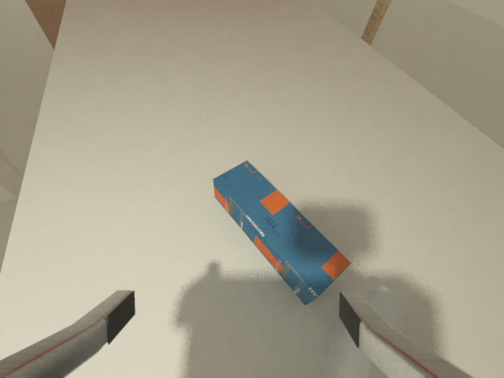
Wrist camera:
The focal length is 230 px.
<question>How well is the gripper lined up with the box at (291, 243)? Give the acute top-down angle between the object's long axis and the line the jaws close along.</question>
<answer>50°</answer>
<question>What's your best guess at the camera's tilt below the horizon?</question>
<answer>55°</answer>
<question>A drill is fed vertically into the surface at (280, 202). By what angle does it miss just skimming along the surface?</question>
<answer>90°</answer>
